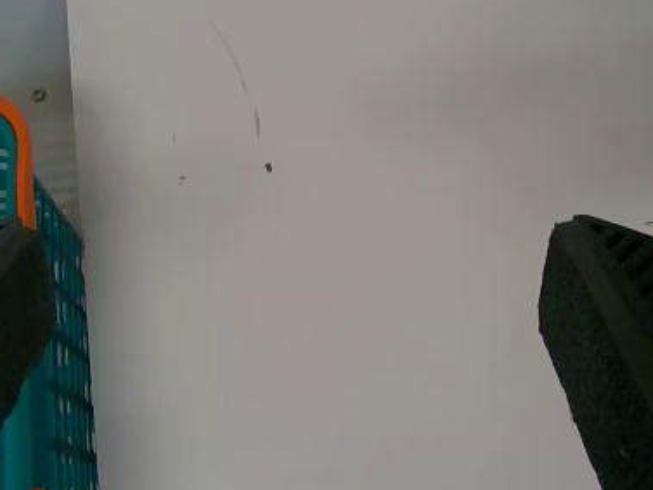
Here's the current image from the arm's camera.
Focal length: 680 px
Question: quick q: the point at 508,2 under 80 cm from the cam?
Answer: Yes.

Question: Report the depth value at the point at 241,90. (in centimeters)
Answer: 47 cm.

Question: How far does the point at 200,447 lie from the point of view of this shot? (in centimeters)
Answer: 40 cm.

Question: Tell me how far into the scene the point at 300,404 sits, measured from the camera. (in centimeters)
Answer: 40 cm.

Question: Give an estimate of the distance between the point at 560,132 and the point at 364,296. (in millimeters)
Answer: 175 mm.

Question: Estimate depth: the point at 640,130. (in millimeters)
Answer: 446 mm.

